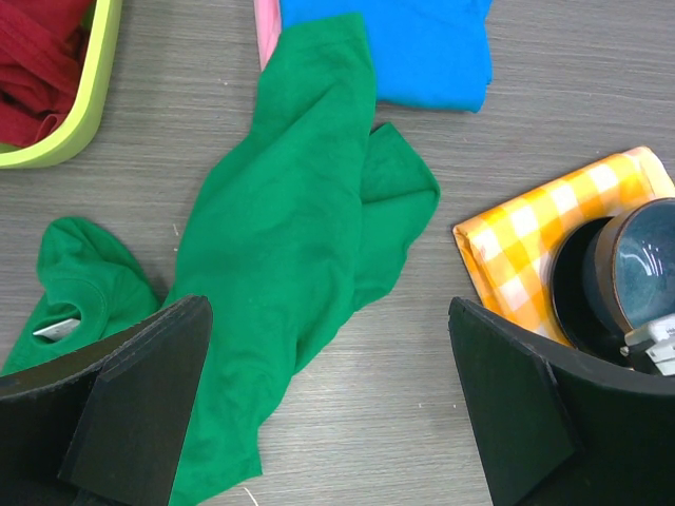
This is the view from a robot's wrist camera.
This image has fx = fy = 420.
**Question:** Estimate depth: the surface at column 591, row 323. Use centimeters. Roughly is fine.
**Answer:** 39 cm

**Question:** How do the surface at column 88, row 402 and the surface at column 505, row 337 compare, which is closer to the camera?
**Answer:** the surface at column 88, row 402

**Question:** Find the real distance, not the image one, between the surface at column 136, row 70 and the surface at column 481, row 330. Use centimeters. Roughly is fine.
**Answer:** 39 cm

**Question:** What depth would a depth sensor at the camera report for the surface at column 136, row 70 in centimeters? Roughly is fine.
**Answer:** 37 cm

